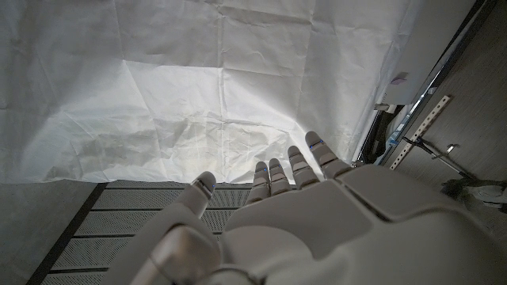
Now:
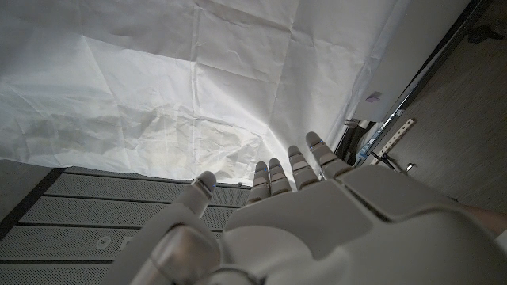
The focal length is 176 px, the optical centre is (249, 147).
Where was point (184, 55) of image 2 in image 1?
[212, 63]
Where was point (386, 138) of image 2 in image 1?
[418, 120]
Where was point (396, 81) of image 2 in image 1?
[424, 58]
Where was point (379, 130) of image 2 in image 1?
[409, 113]
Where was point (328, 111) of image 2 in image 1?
[356, 97]
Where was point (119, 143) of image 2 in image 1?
[156, 154]
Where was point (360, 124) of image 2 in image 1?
[387, 109]
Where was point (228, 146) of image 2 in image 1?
[256, 145]
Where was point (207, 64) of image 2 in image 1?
[233, 68]
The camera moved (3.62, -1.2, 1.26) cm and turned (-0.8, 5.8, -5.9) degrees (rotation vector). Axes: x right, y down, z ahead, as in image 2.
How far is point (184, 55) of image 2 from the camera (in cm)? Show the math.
In image 1: (212, 63)
Lens distortion: small, but non-square pixels can throw off triangulation
Depth by eye ≈ 42.7 cm
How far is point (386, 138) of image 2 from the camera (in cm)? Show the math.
In image 1: (418, 120)
Lens distortion: small
Corrected for the turn = (418, 120) rotated by (0.8, -5.8, 5.9) degrees = (389, 135)
Shift in x = 389 − 386 = 3 px, too small to triangulate
Depth by eye ≈ 149.9 cm
